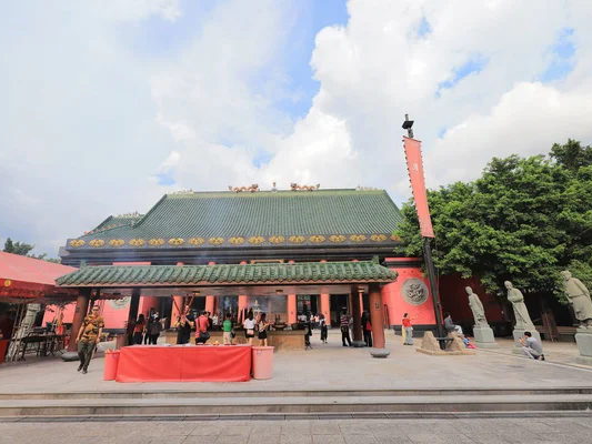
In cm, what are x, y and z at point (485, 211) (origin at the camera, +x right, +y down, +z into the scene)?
(1046, -56, 1631)

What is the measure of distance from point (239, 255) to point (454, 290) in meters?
16.4

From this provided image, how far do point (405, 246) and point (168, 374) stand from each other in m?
17.1

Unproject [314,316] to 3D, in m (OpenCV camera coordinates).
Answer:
(1.54, 7.92, 24.20)

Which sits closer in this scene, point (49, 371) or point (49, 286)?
point (49, 371)

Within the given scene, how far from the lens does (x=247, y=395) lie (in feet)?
20.7

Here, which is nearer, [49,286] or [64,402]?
[64,402]

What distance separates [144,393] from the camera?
6.26 metres

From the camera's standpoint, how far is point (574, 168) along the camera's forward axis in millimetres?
18795

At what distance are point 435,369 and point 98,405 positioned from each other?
339 inches

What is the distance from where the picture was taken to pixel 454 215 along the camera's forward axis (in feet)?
56.9

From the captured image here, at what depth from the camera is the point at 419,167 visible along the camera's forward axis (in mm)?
13071

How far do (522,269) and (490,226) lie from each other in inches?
102

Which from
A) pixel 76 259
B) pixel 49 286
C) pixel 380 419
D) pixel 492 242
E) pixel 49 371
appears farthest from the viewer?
pixel 76 259

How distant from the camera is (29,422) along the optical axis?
5267 millimetres

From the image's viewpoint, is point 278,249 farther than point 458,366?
Yes

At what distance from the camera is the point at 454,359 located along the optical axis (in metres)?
10.8

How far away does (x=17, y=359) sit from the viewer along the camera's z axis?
11.2 m

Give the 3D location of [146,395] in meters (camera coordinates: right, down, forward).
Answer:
(-3.28, 3.81, 6.26)

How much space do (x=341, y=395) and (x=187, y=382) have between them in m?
3.90

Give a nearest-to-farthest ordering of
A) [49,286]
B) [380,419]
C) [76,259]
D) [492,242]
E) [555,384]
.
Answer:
[380,419] → [555,384] → [49,286] → [492,242] → [76,259]

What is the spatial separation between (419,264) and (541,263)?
6459 mm

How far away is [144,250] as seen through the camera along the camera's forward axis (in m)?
21.1
